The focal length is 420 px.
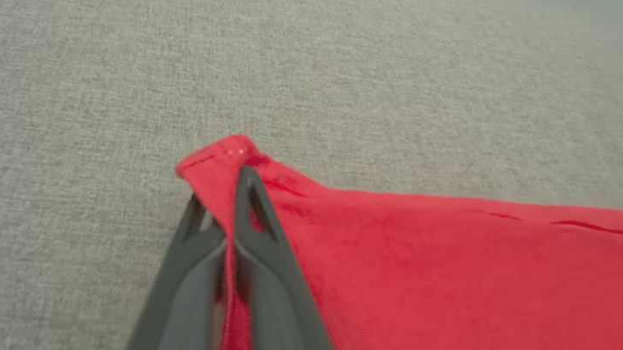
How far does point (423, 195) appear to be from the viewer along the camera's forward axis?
0.155 metres

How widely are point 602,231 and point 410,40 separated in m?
0.113

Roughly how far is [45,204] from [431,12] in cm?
22.7

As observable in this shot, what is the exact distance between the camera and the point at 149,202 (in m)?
0.119

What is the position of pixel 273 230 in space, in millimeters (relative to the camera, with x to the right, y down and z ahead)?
(-8, 11, 86)

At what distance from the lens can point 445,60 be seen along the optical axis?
21.8 centimetres

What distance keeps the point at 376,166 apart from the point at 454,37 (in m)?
0.119

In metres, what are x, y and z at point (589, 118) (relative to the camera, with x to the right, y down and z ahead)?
(0.127, -0.027, 0.224)

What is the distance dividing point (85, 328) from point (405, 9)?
224 mm

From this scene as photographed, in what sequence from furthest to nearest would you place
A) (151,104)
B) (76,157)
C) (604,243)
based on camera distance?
(604,243)
(151,104)
(76,157)

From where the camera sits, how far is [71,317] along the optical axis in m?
0.094

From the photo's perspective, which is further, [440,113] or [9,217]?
[440,113]

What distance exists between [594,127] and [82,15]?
23.3 centimetres

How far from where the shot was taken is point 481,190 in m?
0.167

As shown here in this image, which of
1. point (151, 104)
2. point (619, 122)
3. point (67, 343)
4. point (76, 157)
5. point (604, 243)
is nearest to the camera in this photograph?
point (67, 343)

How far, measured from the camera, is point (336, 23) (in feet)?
0.692

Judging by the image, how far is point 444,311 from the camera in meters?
0.129

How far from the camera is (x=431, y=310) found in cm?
12.8

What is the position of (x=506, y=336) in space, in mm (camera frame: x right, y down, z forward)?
(53, 45, 132)

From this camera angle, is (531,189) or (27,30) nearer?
(27,30)

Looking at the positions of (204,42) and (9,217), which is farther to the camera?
(204,42)

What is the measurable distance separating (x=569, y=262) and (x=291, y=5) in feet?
0.509

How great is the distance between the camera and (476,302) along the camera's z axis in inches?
5.32
